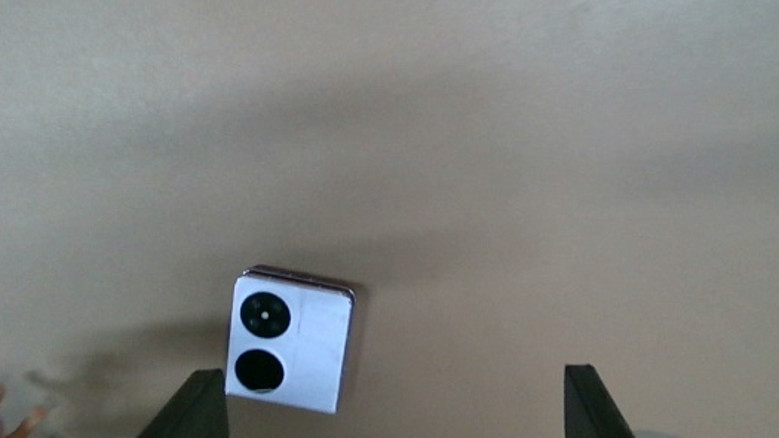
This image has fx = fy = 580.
**Question:** Let me know whether the phone located at (290, 321) exceeds 3.5 cm in width.
**Answer:** yes

